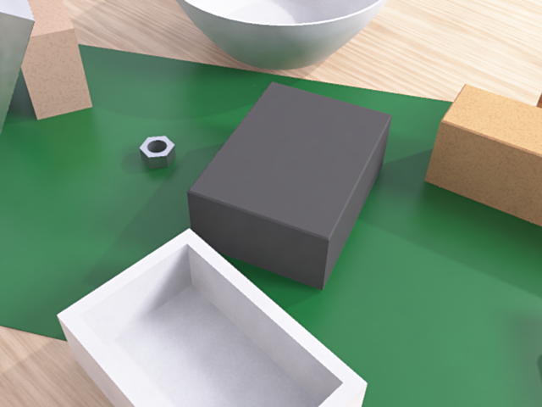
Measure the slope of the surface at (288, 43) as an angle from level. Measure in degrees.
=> 61
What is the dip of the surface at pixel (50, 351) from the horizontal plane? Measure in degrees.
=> 0
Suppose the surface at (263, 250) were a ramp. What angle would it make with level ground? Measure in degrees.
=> 90
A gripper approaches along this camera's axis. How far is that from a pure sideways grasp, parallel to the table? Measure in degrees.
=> 46
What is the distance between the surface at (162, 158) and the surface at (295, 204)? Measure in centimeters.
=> 9.5
